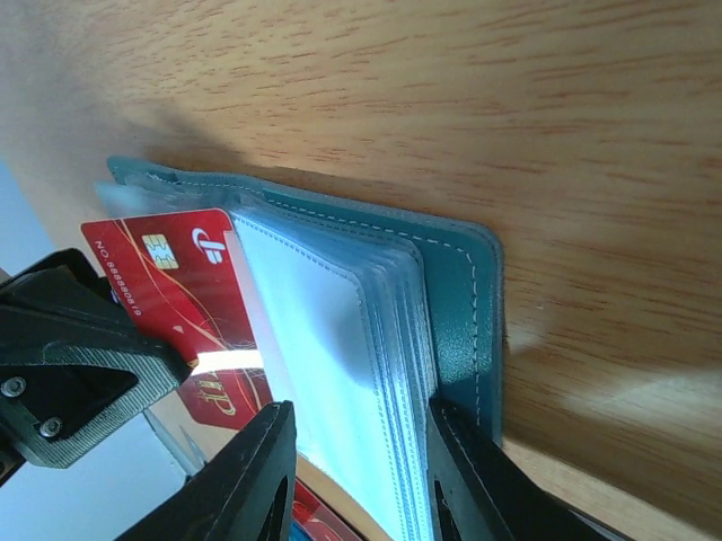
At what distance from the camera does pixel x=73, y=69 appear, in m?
~0.172 meters.

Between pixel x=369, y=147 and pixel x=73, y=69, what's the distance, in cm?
~15.8 centimeters.

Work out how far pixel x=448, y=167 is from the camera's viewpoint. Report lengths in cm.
~6.8 centimeters.

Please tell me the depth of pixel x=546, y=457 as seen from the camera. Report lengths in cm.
~8.3 centimeters.

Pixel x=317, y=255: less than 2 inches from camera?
Nope.

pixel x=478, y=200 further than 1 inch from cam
Yep.

